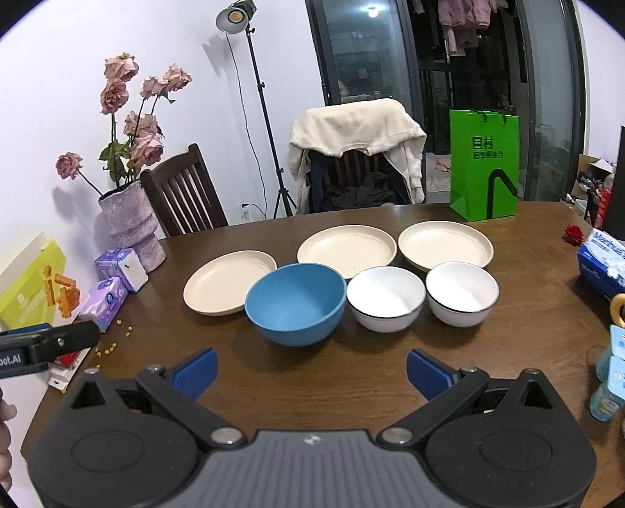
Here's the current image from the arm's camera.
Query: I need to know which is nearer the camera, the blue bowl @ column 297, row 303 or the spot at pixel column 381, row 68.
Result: The blue bowl @ column 297, row 303
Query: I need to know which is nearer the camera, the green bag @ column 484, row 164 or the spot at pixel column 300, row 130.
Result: The green bag @ column 484, row 164
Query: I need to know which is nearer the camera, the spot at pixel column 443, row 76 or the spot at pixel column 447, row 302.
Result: The spot at pixel column 447, row 302
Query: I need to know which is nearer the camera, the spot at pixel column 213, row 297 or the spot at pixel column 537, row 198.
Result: The spot at pixel column 213, row 297
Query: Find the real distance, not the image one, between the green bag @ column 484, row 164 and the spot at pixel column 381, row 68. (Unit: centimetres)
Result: 167cm
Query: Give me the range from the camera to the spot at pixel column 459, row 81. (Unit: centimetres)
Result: 282cm
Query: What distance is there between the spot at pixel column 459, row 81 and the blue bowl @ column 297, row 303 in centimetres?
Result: 409cm
